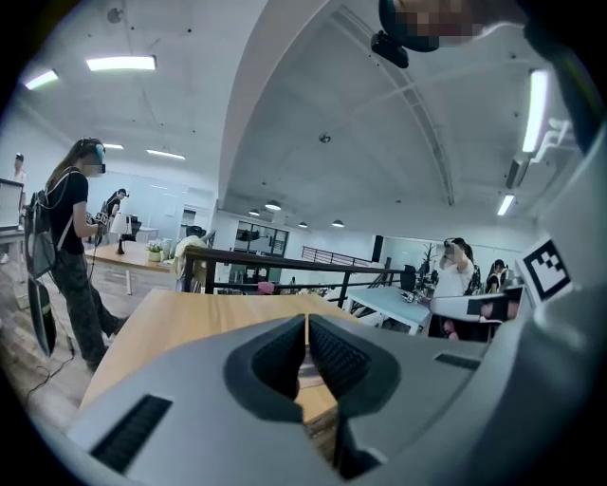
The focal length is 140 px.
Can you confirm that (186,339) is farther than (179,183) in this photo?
No

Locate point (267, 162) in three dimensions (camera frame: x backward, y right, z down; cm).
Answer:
(-391.3, -108.0, -245.5)

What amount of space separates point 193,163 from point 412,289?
7.264 m

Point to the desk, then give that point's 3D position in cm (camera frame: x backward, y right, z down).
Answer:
(191, 318), at (-48.1, -48.8, 32.5)

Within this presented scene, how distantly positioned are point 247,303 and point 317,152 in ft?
11.881

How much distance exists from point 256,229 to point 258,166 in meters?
3.602

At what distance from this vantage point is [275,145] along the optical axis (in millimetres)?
3139

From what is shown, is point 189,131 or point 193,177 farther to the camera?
point 193,177

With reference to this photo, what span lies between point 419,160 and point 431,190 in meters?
1.522

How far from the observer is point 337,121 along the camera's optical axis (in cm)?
215.3

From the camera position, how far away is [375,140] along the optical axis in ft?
7.682

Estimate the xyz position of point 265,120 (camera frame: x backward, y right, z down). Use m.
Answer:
(-2.326, -0.788, -2.535)

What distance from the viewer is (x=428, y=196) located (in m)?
3.646

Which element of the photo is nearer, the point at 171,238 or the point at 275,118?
the point at 275,118

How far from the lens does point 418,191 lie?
3.591 metres

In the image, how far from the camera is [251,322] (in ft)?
1.980

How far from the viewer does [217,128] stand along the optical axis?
2.807 m

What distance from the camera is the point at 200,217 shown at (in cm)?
449.4
